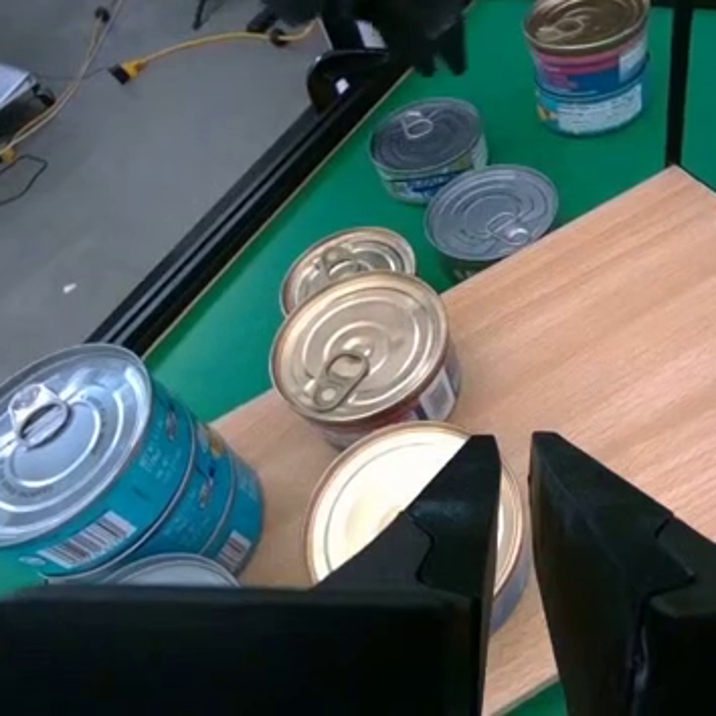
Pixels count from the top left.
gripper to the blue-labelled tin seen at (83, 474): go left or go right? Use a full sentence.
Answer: Measured against the claw, the blue-labelled tin seen at (83, 474) lies left.
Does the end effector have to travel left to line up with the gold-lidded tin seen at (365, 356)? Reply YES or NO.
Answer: YES
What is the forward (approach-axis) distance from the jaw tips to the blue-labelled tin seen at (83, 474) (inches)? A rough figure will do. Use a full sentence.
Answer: The forward offset of the blue-labelled tin seen at (83, 474) from the gripper's fingertips along the tool axis is 4in.
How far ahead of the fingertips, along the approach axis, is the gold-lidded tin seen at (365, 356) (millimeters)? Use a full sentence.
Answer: Along the gripper's pointing direction, the gold-lidded tin seen at (365, 356) lies ahead of the fingertips by 177mm.
